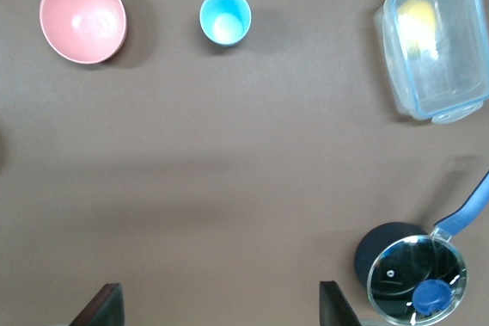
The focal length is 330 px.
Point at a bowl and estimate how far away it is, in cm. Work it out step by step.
Location: (82, 13)
Edges: (39, 18), (125, 18)
Size in the image = 125 - 39 = 86 px
Actual size: about 13.2 cm
Depth = focal length * actual size / size in the image = 330 * 13.2 / 86 = 50.7 cm
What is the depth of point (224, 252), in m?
0.643
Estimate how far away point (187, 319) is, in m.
0.668
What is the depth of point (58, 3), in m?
0.533
